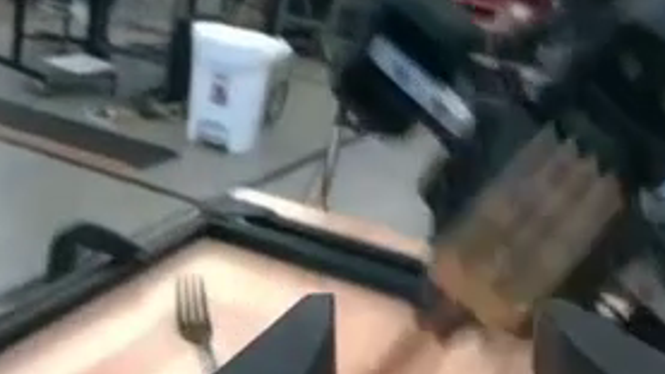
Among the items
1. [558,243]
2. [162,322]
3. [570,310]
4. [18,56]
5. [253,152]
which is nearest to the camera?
[570,310]

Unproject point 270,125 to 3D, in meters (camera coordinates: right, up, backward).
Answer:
(-0.360, 0.358, -4.595)

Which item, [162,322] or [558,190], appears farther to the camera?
[162,322]

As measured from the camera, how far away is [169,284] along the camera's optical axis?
0.68 metres

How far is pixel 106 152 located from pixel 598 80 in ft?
11.99

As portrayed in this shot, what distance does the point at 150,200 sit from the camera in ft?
10.66

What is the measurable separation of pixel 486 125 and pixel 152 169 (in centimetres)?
348.1

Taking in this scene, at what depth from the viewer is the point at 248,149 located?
4092mm

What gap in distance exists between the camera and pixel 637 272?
0.896 feet

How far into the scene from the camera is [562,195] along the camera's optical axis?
0.845ft

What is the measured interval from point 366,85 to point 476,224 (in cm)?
8.5

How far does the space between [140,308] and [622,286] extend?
447 millimetres

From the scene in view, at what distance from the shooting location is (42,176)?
3.28 metres

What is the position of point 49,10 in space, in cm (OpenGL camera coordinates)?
(-184.0, 114.9, -515.2)

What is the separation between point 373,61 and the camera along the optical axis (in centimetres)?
29.9

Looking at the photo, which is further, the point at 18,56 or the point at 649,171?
the point at 18,56

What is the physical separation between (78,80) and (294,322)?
474.1 centimetres

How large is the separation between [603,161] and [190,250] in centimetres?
54.7

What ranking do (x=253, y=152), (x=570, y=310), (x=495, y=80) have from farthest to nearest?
(x=253, y=152) → (x=495, y=80) → (x=570, y=310)

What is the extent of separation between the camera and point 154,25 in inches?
210.90

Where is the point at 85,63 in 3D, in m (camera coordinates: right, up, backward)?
(-1.457, 0.730, -4.670)

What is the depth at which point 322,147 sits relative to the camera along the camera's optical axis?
14.582ft

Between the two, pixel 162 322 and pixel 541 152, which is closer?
pixel 541 152
